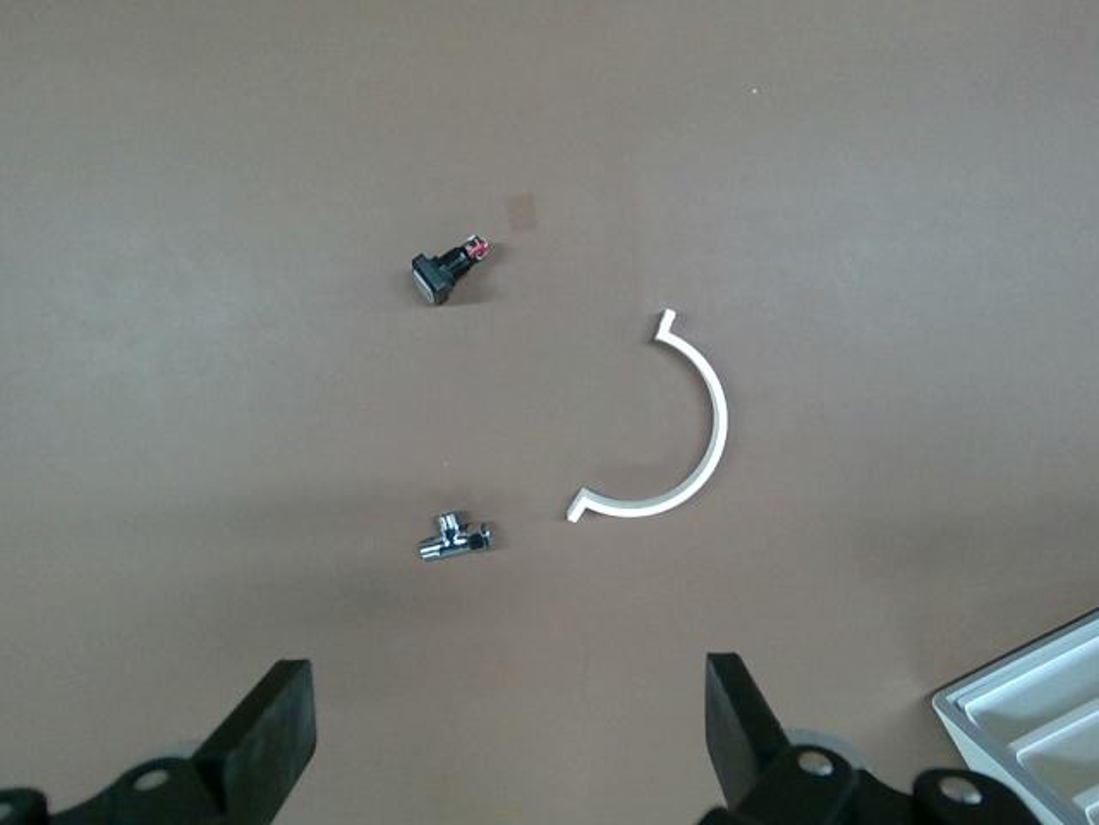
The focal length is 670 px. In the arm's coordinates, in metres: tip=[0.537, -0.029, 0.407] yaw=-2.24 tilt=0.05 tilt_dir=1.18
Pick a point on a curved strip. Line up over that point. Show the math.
Curved strip: pixel (586, 499)
Where the gripper would land: (566, 443)
Offset right in the picture ~ 0.016 m
Offset up in the picture ~ -0.044 m
Picture right, in the arm's axes = (cos(yaw), sin(yaw)) = (cos(-2.24), sin(-2.24)) = (-0.620, -0.784)
Picture up, in the arm's axes = (-sin(yaw), cos(yaw)) = (0.784, -0.620)
Move = offset right * picture right + offset up * picture up = 0.016 * (-0.620, -0.784) + (-0.044) * (0.784, -0.620) = (-0.044, 0.015) m
Goal = tip + move = (0.537, -0.029) + (-0.044, 0.015) = (0.493, -0.014) m
Distance to move = sqrt((-0.044)**2 + 0.015**2) = 0.046 m
Lined up to begin with (within 0.02 m)? 0.046 >= 0.02, so no
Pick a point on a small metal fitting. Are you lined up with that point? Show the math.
Small metal fitting: pixel (455, 540)
Where the gripper would land: (566, 443)
Offset right in the picture ~ -0.096 m
Offset up in the picture ~ -0.080 m
Picture right, in the arm's axes = (cos(yaw), sin(yaw)) = (cos(-2.24), sin(-2.24)) = (-0.620, -0.784)
Picture up, in the arm's axes = (-sin(yaw), cos(yaw)) = (0.784, -0.620)
Move = offset right * picture right + offset up * picture up = -0.096 * (-0.620, -0.784) + (-0.080) * (0.784, -0.620) = (-0.003, 0.125) m
Goal = tip + move = (0.537, -0.029) + (-0.003, 0.125) = (0.534, 0.096) m
Distance to move = sqrt((-0.003)**2 + 0.125**2) = 0.125 m
Lined up (within 0.02 m)? 0.125 >= 0.02, so no
